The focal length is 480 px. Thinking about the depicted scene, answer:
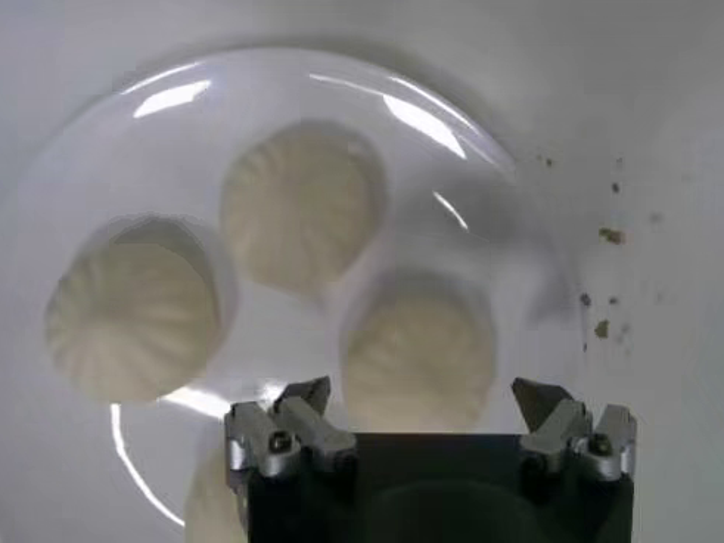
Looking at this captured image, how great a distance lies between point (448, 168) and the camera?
262 millimetres

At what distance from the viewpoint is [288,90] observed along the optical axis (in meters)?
0.258

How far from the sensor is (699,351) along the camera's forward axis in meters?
0.276

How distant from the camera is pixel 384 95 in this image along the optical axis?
25.7 centimetres

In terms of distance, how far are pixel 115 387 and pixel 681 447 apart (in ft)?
1.034

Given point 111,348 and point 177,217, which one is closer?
point 111,348

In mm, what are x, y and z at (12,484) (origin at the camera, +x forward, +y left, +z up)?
(247, 169, -104)

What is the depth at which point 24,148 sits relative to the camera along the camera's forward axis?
275 mm

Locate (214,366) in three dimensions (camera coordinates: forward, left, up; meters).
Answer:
(0.269, 0.080, -0.052)

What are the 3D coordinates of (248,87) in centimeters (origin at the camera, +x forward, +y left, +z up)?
(25.8, 5.9, 9.6)

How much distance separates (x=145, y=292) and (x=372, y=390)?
128mm

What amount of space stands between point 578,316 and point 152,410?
0.772ft

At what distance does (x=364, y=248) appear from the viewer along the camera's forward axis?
267 mm

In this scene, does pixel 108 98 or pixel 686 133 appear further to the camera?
pixel 686 133

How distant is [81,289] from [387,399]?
6.42 inches

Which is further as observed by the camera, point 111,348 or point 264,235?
point 264,235

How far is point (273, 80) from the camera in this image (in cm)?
25.6

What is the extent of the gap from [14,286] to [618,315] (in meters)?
0.327

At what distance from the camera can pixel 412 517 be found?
0.406ft

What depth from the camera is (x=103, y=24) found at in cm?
27.8

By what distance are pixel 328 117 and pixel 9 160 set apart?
0.174m
